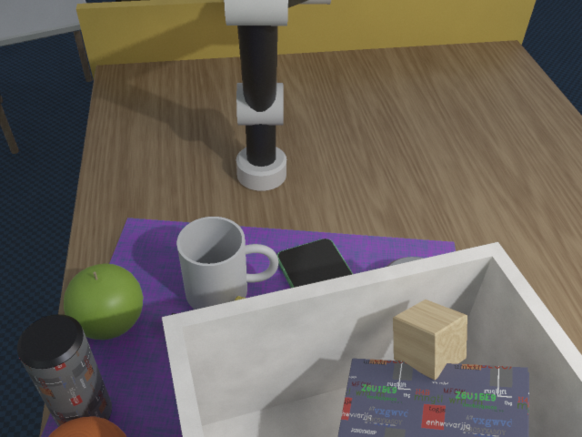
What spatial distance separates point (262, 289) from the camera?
0.70 m

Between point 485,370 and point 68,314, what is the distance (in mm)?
409

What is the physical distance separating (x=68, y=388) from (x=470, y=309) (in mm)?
374

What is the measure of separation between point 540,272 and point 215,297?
1.314 feet

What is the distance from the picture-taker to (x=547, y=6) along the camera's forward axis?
10.688 ft

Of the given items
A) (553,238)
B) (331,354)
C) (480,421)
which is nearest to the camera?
(480,421)

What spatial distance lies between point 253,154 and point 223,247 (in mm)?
162

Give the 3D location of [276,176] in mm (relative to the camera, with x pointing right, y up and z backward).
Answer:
(-19, 58, -814)

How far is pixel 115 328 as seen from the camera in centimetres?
61.3

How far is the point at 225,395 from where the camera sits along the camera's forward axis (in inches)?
21.66

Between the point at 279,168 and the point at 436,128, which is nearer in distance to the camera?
the point at 279,168

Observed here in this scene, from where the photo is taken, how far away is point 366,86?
1.02 metres

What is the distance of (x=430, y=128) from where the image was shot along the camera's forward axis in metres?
0.94

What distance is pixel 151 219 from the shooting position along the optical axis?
78.0 centimetres

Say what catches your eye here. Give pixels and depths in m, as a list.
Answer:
- mug (216,248): 0.697 m
- can (64,369): 0.486 m

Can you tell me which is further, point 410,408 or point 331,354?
point 331,354

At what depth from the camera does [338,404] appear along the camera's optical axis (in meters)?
0.60

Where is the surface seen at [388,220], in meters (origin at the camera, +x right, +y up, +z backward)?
(0.131, -0.003, -0.791)
